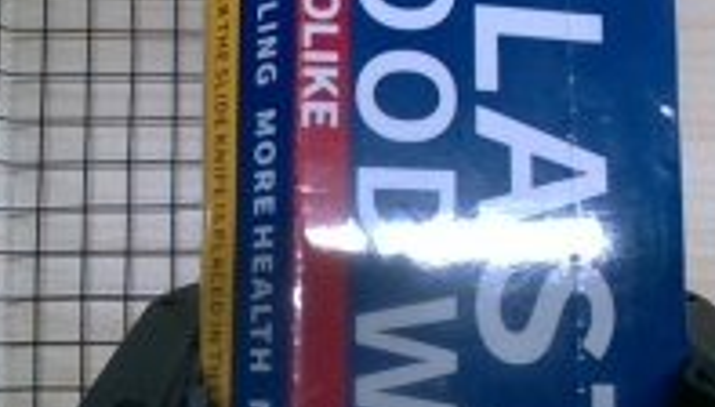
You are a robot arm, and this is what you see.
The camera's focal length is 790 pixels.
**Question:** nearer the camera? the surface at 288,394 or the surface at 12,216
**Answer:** the surface at 288,394

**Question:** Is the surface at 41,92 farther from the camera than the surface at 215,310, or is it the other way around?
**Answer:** the surface at 41,92

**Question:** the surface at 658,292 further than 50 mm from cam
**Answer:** yes

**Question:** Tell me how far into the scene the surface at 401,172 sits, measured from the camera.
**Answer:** around 83 mm

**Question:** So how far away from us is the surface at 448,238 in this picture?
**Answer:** around 82 mm

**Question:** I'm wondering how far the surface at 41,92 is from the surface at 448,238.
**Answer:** around 187 mm

